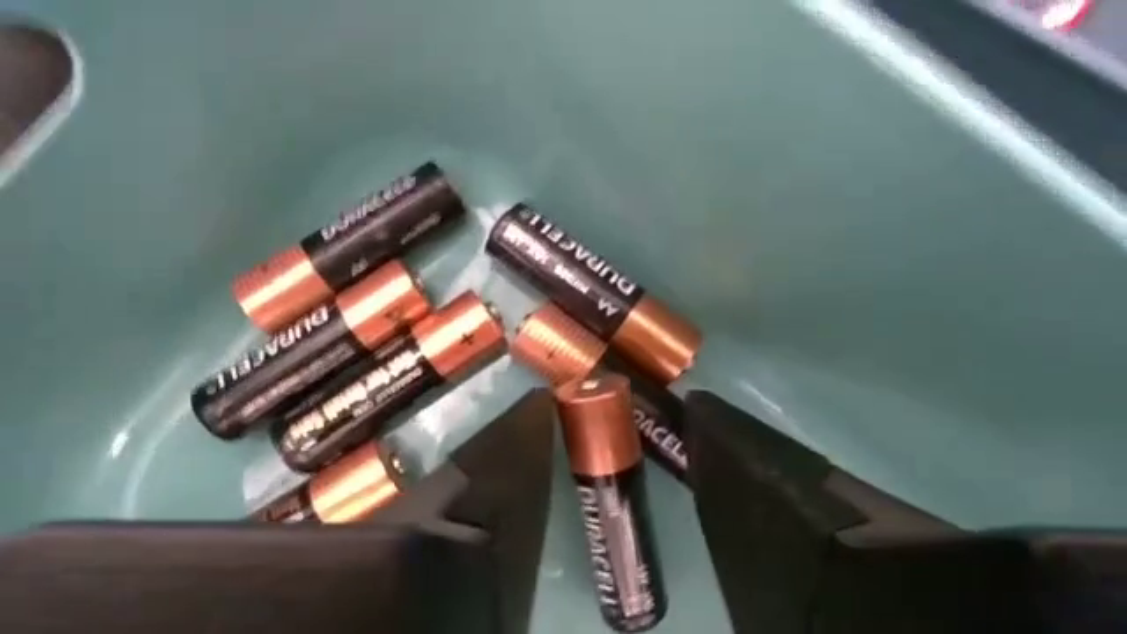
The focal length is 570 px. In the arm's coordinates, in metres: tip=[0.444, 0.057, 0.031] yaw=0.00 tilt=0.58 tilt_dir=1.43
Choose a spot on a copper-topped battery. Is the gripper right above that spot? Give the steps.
Copper-topped battery: pixel (599, 502)
Spot straight below the gripper: (621, 424)
Offset right in the image ≈ -0.005 m
Offset up in the image ≈ -0.014 m
Image right, in the arm's axes = (cos(yaw), sin(yaw)) = (cos(0.00), sin(0.00)) = (1.000, 0.000)
Image up, in the arm's axes = (-sin(yaw), cos(yaw)) = (0.000, 1.000)
Move = offset right * image right + offset up * image up = -0.005 * (1.000, 0.000) + (-0.014) * (0.000, 1.000) = (-0.005, -0.014) m
New position = tip + move = (0.444, 0.057) + (-0.005, -0.014) = (0.439, 0.043) m
Distance to move = sqrt((-0.005)^2 + (-0.014)^2) = 0.015 m
Lined up (within 0.02 m)? 0.015 < 0.02, so yes
